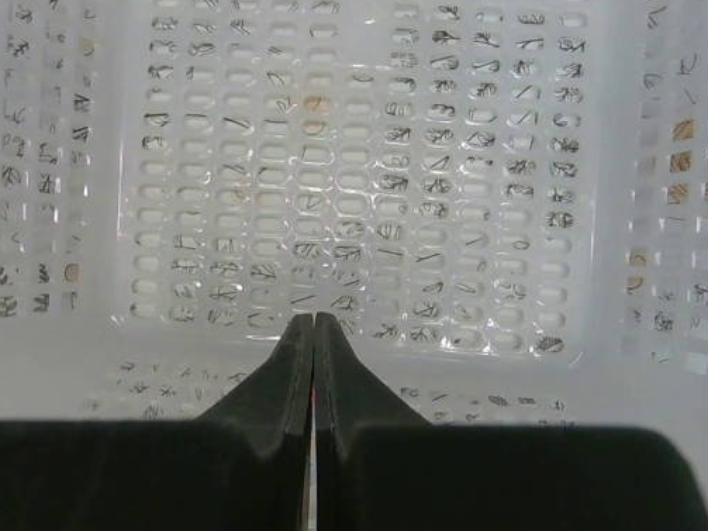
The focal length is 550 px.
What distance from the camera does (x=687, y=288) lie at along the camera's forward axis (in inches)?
8.00

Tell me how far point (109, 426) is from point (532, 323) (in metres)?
0.206

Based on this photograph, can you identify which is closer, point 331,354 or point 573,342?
point 331,354

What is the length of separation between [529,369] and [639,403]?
4.0cm

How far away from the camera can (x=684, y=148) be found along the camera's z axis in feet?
0.687

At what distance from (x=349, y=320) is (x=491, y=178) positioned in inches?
3.10

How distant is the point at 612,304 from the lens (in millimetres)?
221

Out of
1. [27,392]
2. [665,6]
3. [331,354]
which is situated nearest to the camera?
[331,354]

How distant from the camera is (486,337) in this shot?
221 millimetres

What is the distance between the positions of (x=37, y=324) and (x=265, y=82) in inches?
5.00

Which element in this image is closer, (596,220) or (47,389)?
(47,389)

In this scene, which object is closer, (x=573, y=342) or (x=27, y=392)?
(x=27, y=392)

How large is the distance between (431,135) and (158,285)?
124mm

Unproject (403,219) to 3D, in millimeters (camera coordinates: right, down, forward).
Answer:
(19, -18, 220)

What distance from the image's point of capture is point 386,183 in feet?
0.719

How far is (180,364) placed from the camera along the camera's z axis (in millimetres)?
218

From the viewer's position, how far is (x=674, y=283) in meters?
0.209

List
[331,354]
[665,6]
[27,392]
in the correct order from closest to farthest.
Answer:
[331,354] < [27,392] < [665,6]

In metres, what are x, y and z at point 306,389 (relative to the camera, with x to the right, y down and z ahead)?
(-0.008, 0.021, 0.093)

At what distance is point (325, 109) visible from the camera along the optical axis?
0.716 ft

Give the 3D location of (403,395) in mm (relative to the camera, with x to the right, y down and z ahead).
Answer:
(19, 50, 217)

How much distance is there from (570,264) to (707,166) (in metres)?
0.057

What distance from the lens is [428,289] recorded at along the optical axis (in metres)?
0.220
